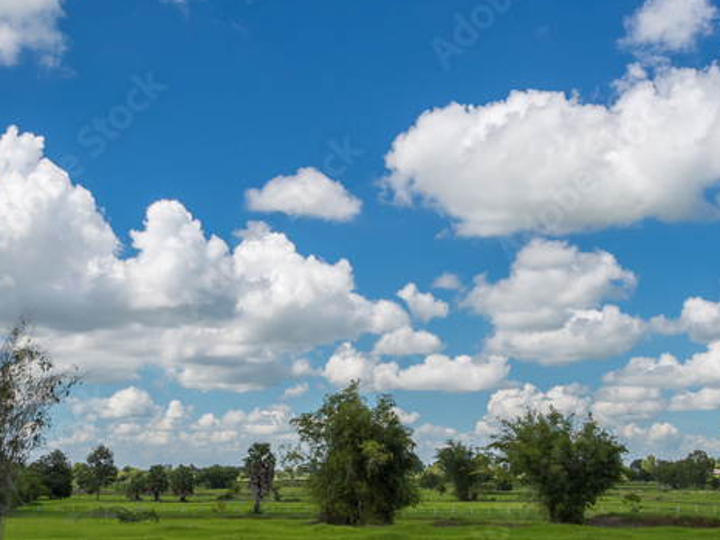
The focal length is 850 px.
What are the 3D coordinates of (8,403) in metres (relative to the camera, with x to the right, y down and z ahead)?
(-15.28, 5.79, 38.90)

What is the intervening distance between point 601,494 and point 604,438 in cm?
515

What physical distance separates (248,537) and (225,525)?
14579 millimetres

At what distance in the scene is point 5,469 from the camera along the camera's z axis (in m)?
38.2

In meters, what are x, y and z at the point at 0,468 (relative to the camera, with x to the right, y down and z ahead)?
(-15.21, 8.41, 38.07)

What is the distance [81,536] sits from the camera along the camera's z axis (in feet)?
176

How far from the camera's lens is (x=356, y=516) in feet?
218

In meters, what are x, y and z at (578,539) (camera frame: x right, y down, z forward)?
(12.09, 14.80, 47.15)

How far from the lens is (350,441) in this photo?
220ft

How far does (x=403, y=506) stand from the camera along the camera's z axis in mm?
69037

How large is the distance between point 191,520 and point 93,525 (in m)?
8.82

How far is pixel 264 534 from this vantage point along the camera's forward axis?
5332 centimetres

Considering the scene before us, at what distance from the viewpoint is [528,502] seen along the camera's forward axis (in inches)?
2694

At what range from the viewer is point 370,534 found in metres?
50.9

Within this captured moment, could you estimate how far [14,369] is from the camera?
129ft
